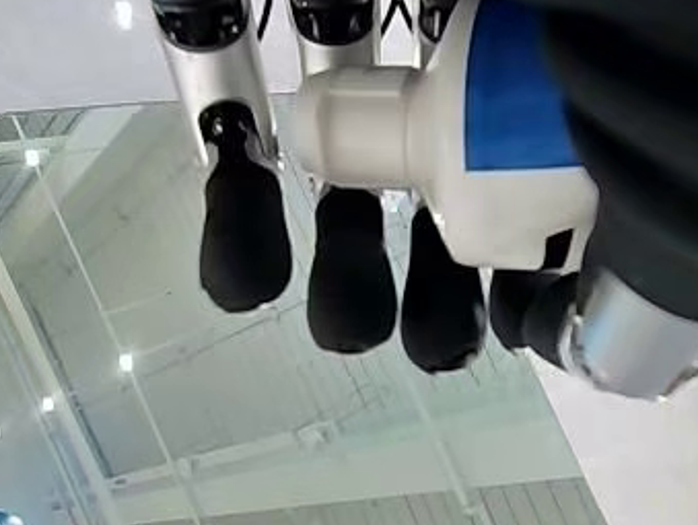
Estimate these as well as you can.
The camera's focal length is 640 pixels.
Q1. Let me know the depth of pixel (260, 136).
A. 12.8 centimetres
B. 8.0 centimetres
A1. A

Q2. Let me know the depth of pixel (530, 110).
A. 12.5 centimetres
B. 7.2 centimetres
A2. B

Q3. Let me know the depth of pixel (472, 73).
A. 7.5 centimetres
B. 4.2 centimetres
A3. A

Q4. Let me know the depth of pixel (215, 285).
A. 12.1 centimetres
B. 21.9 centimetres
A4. A

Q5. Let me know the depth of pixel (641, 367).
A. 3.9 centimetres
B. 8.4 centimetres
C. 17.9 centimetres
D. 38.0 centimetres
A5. B

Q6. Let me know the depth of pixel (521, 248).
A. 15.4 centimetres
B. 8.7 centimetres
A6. B

